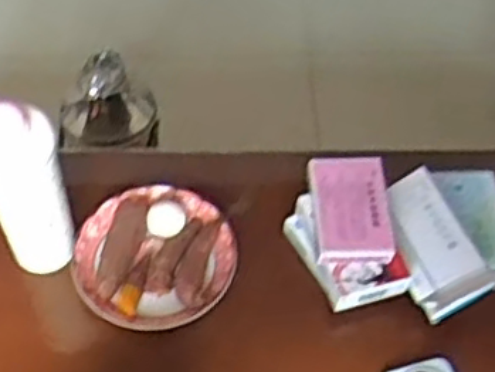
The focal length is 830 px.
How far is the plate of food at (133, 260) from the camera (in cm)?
86.2
